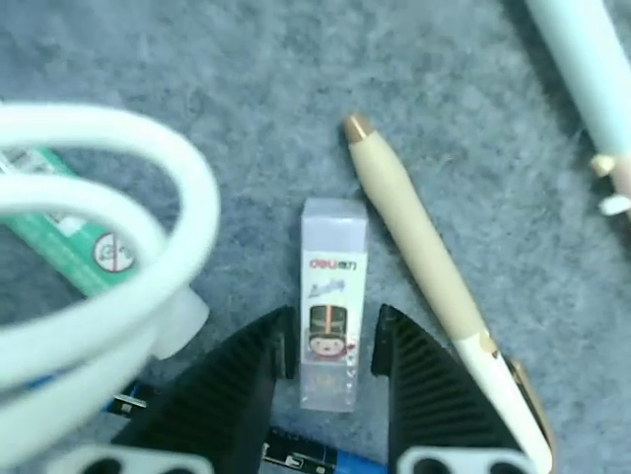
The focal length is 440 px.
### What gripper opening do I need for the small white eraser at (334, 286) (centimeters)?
1.6 cm.

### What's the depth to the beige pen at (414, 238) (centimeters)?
11.2 cm.

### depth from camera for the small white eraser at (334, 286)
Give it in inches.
4.3 in.

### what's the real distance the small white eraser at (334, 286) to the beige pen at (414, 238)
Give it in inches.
0.9 in.

